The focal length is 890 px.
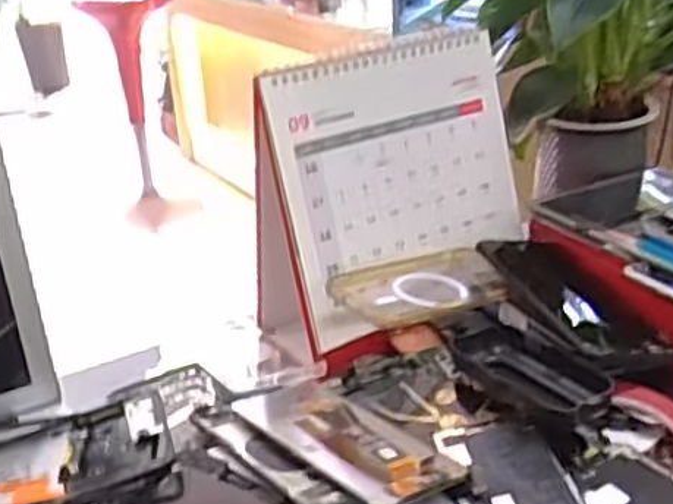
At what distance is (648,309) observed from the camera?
608 millimetres

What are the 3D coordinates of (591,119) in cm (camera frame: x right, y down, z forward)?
(22.2, -11.5, 78.7)

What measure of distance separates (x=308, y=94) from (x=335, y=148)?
0.04m

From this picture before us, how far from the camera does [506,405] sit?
0.55m

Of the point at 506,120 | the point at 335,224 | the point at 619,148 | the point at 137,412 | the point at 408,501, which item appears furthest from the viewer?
the point at 619,148

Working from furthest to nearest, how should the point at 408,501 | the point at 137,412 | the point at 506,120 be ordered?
the point at 506,120
the point at 137,412
the point at 408,501

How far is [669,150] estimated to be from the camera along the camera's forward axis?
1.54 metres

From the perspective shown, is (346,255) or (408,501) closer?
(408,501)

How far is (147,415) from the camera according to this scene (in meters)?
0.55

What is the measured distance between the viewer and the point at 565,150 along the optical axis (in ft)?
2.77

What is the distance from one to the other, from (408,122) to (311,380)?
0.682 ft

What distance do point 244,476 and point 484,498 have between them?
139 millimetres

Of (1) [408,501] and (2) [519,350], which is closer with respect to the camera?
(1) [408,501]

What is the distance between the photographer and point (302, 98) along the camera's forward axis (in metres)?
0.63

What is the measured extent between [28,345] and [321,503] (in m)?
0.26

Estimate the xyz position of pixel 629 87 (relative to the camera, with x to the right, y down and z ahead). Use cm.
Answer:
(25.9, -14.5, 79.9)

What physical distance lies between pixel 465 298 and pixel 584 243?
0.10 metres

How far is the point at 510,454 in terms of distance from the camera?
0.52 m

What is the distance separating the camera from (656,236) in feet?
2.12

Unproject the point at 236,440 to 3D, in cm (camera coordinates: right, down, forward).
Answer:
(-6.2, 11.8, 55.3)

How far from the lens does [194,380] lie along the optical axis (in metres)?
0.65

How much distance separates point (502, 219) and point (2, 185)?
37.8 cm

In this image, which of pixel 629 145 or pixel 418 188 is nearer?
pixel 418 188
